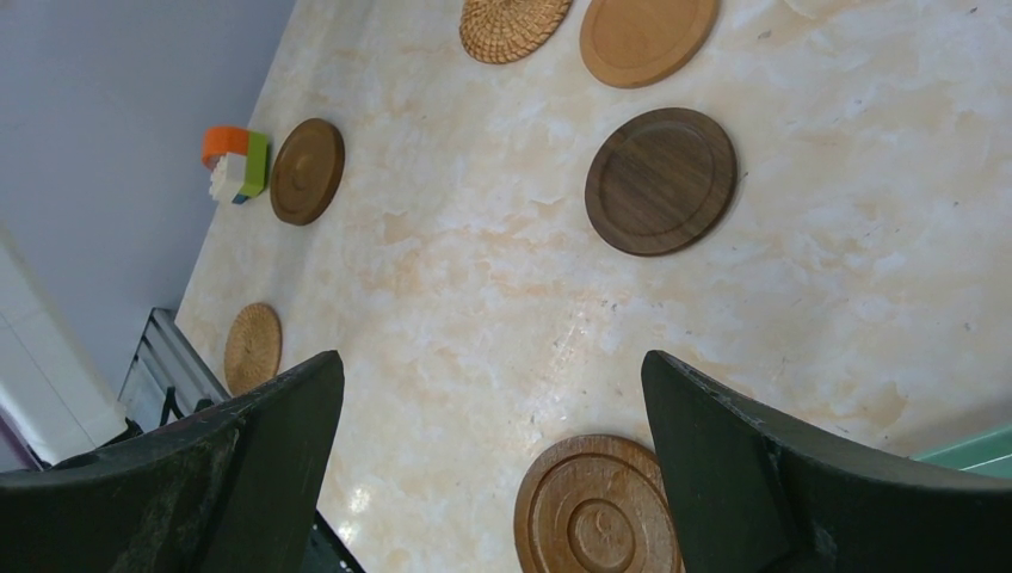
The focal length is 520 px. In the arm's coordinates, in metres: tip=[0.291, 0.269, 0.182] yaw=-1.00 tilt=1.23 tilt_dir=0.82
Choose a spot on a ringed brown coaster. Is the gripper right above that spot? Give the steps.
Ringed brown coaster: at (662, 178)
Going straight down, the gripper lands at: (671, 397)
Gap right in the image ≈ 0.011 m
Gap up in the image ≈ 0.124 m
Image right, in the arm's axes = (cos(yaw), sin(yaw)) = (cos(-1.00), sin(-1.00)) = (0.540, -0.841)
Image up, in the arm's axes = (-sin(yaw), cos(yaw)) = (0.841, 0.540)
Move = gap right × image right + gap up × image up = 0.011 × (0.540, -0.841) + 0.124 × (0.841, 0.540) = (0.110, 0.058) m
Goal = tip + move = (0.291, 0.269) + (0.110, 0.058) = (0.401, 0.327) m
Length of the move = √(0.110² + 0.058²) = 0.124 m
Lined up (within 0.02 m)? 0.124 ≥ 0.02, so no
